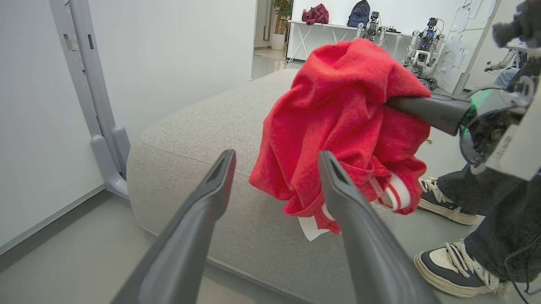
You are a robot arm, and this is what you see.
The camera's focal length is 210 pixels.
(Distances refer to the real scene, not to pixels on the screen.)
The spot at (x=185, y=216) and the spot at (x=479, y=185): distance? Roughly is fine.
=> 895 mm
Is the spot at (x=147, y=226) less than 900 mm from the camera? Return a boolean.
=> True
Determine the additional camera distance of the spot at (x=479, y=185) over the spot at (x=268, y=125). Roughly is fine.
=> 427 mm
